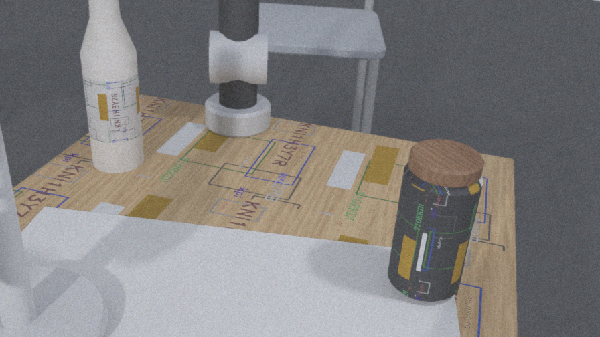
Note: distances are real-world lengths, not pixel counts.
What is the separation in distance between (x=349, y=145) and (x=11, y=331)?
1.576 ft

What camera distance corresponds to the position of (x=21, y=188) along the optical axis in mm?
703

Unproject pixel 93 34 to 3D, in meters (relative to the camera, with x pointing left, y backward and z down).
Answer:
(0.220, -0.674, -0.143)

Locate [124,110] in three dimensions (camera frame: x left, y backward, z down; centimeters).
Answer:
(19.8, -71.3, -6.5)

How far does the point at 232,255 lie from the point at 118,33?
0.890 feet

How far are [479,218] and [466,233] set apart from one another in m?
0.173

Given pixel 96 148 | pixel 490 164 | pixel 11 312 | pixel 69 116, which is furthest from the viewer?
pixel 69 116

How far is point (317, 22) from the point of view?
1.927 m

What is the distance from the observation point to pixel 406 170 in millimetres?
541

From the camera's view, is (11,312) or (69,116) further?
(69,116)

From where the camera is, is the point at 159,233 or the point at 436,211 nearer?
the point at 436,211

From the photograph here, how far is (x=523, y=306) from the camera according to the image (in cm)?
153.4

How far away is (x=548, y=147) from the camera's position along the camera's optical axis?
2.313 metres

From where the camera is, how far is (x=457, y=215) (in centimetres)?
52.3

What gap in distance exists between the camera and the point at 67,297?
1.746 ft

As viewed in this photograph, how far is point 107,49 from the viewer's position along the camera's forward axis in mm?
676

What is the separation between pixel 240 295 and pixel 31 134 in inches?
72.42
